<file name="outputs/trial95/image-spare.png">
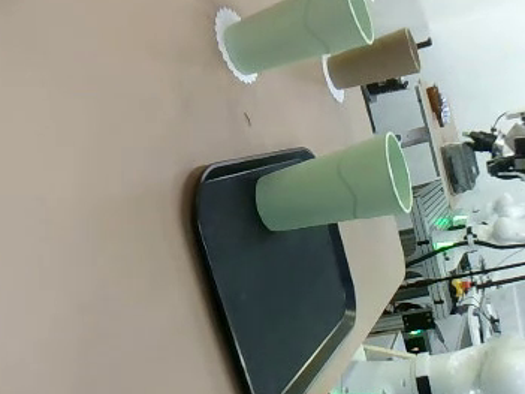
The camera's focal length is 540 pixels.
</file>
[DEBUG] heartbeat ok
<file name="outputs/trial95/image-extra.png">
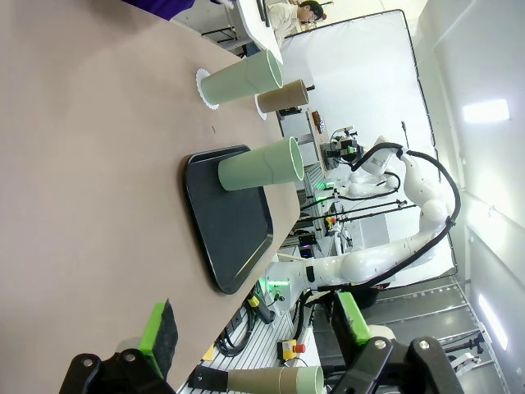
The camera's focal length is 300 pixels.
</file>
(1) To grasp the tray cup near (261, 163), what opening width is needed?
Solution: The tray cup near (261, 163): about 7.0 cm.
